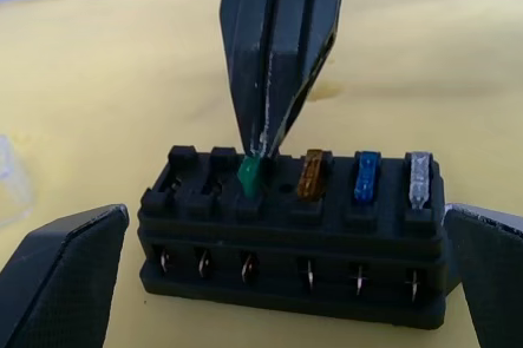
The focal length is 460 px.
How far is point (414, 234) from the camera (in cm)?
12.2
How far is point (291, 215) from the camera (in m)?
0.129
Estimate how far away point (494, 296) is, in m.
0.082
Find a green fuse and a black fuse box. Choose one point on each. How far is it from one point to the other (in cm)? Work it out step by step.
Green fuse: pixel (253, 162), depth ≈ 13.5 cm
Black fuse box: pixel (331, 256), depth ≈ 12.9 cm
Difference across the image ≈ 3.4 cm
Depth difference = 13.5 - 12.9 = 0.6 cm
Total distance = sqrt(difference across the image^2 + depth difference^2) = sqrt(3.4^2 + 0.6^2) = 3.5 cm
